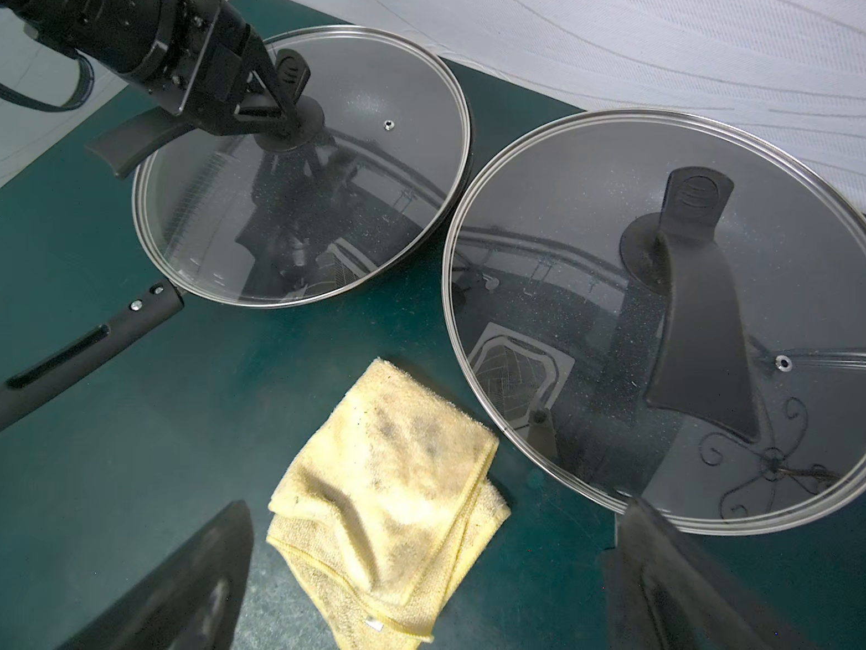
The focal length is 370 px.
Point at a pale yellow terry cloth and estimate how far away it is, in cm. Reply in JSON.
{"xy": [387, 507], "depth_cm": 29.7}
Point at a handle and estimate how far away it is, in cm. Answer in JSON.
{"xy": [7, 402], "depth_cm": 25.1}
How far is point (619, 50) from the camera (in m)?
0.41
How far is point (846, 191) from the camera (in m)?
0.37
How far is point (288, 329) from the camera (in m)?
0.38
